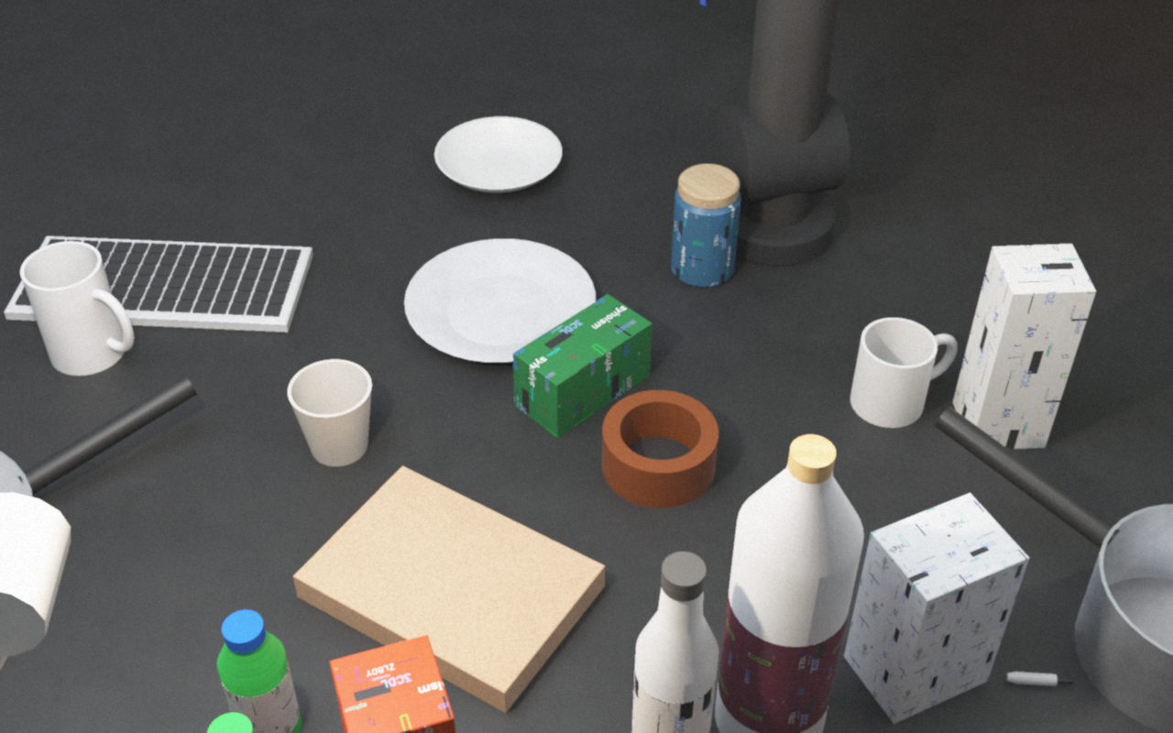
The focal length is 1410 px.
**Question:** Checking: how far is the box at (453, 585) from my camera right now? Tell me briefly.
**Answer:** Along the camera's viewing axis, the box at (453, 585) is 1.2 m out.

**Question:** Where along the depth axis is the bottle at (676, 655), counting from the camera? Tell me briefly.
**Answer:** The distance between the lens and the bottle at (676, 655) is 1.0 m.

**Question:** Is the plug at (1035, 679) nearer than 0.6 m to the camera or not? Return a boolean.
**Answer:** False

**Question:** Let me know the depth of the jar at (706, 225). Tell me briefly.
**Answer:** The jar at (706, 225) sits 1.5 m from the camera.

